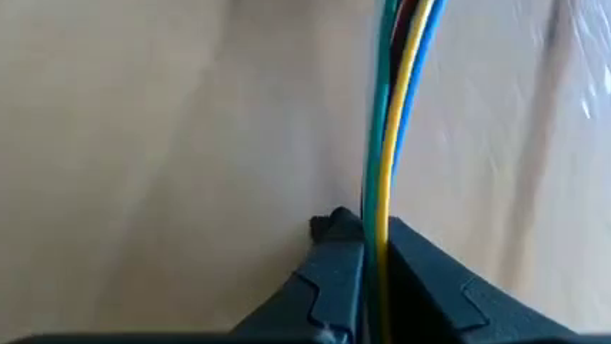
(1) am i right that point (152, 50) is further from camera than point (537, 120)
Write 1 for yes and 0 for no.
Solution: 0
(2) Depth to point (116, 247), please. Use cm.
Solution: 9.0
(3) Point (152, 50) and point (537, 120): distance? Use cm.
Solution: 10.4
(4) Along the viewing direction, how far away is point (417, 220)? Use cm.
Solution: 11.1
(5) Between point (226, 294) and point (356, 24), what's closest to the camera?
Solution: point (226, 294)
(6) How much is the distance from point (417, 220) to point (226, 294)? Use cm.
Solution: 4.8
